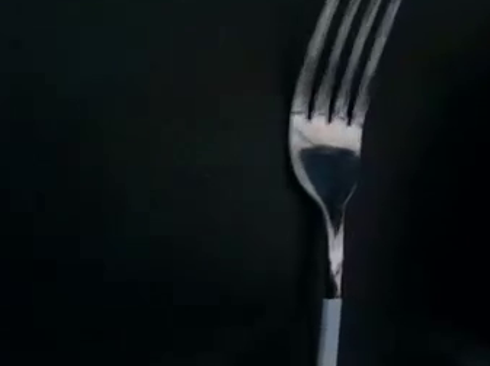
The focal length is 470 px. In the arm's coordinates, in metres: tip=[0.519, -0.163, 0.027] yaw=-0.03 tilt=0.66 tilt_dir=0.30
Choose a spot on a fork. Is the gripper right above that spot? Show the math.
Fork: pixel (327, 112)
Going straight down, the gripper lands at: (315, 310)
Gap right in the image ≈ 0.003 m
Gap up in the image ≈ 0.050 m
Image right, in the arm's axes = (cos(yaw), sin(yaw)) = (cos(-0.03), sin(-0.03)) = (1.000, -0.030)
Image up, in the arm's axes = (-sin(yaw), cos(yaw)) = (0.030, 1.000)
Move = gap right * image right + gap up * image up = 0.003 * (1.000, -0.030) + 0.050 * (0.030, 1.000) = (0.005, 0.050) m
New position = tip + move = (0.519, -0.163) + (0.005, 0.050) = (0.524, -0.113) m
Distance to move = sqrt(0.005^2 + 0.050^2) = 0.050 m
Lined up (within 0.02 m)? 0.050 >= 0.02, so no
